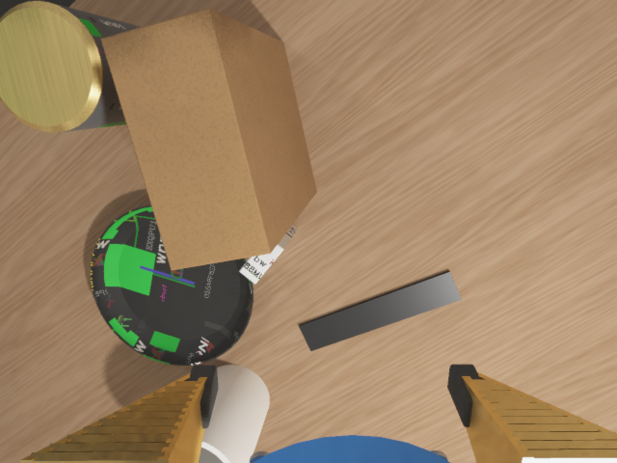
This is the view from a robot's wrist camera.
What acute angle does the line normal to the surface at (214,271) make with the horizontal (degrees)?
90 degrees.

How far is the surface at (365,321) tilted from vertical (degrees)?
90 degrees.

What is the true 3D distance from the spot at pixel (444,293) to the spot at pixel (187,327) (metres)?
0.226 meters.

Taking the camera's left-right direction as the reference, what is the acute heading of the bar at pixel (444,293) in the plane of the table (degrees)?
25 degrees.

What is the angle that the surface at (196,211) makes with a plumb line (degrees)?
90 degrees.

